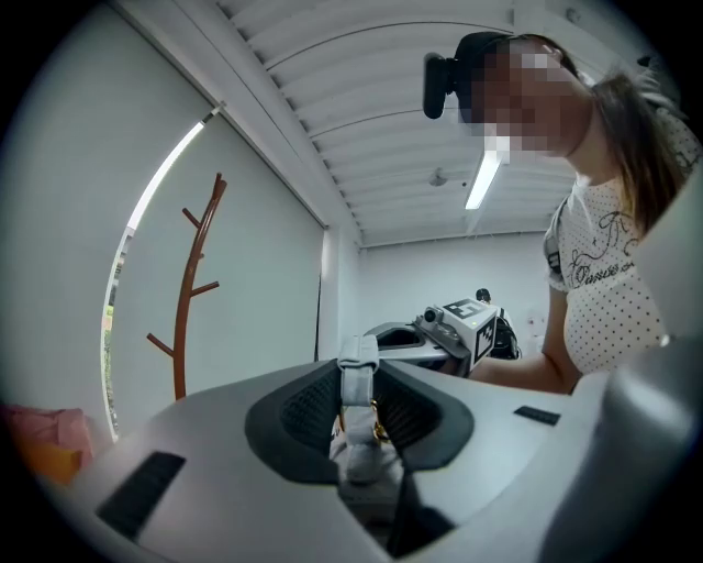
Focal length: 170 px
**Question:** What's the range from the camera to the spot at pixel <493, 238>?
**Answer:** ~251.6cm

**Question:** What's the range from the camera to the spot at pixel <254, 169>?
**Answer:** ~103.4cm

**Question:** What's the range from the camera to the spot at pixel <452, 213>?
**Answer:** ~233.1cm

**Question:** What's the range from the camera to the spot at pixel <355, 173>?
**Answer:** ~171.7cm

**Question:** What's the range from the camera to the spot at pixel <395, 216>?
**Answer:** ~249.6cm

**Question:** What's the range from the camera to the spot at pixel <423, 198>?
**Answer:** ~207.7cm

